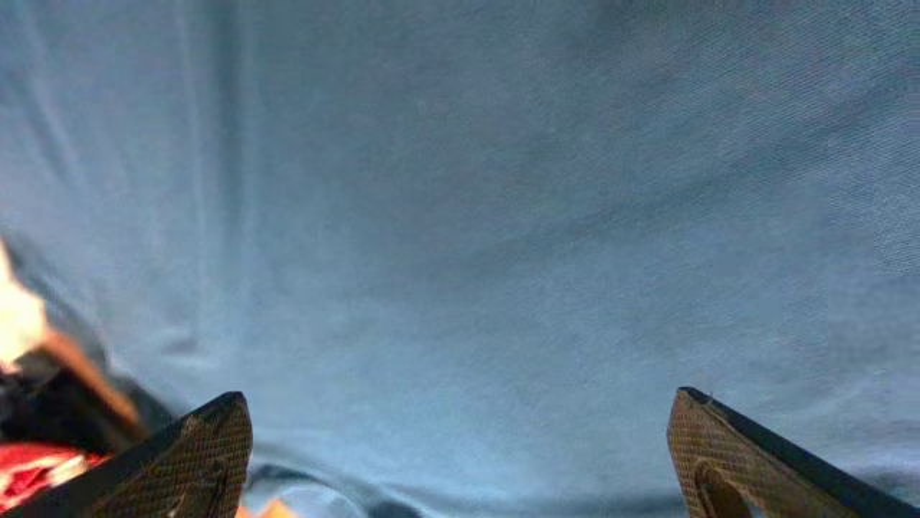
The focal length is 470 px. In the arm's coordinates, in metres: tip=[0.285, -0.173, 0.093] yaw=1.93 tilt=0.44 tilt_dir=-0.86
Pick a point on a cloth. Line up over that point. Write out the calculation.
Cloth: pixel (475, 216)
Where the gripper would land: (570, 212)
Offset right in the image ≈ -0.039 m
Offset up in the image ≈ -0.011 m
Image right, in the arm's axes = (cos(yaw), sin(yaw)) = (cos(1.93), sin(1.93)) = (-0.352, 0.936)
Image up, in the arm's axes = (-sin(yaw), cos(yaw)) = (-0.936, -0.352)
Move = offset right × image right + offset up × image up = -0.039 × (-0.352, 0.936) + (-0.011) × (-0.936, -0.352) = (0.024, -0.033) m
New position = tip + move = (0.285, -0.173) + (0.024, -0.033) = (0.309, -0.206) m
Length of the move = √(0.024² + (-0.033)²) = 0.041 m
Lined up to begin with (within 0.02 m)? 0.041 ≥ 0.02, so no
